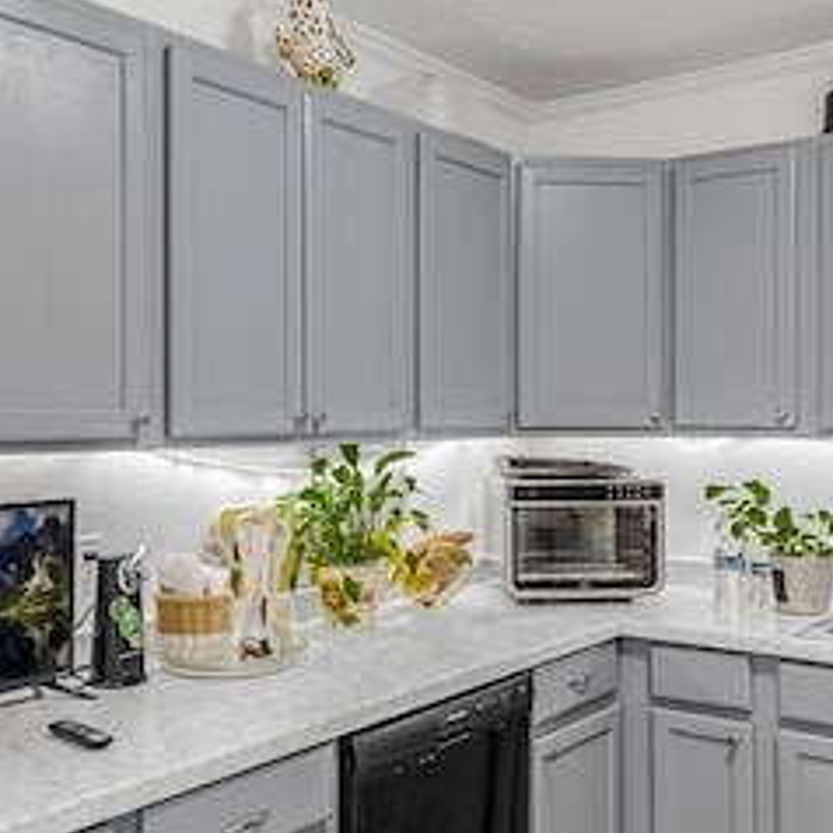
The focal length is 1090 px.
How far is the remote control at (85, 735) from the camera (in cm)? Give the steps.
Edge pixels: (47, 724), (112, 745)
Real size across the view ≈ 12.2 cm
Size in the image = √((112 - 47)² + (745 - 724)²) = 68 px
Distance = focal length × real size / size in the image = 1090 × 12.2 / 68 = 195.6 cm
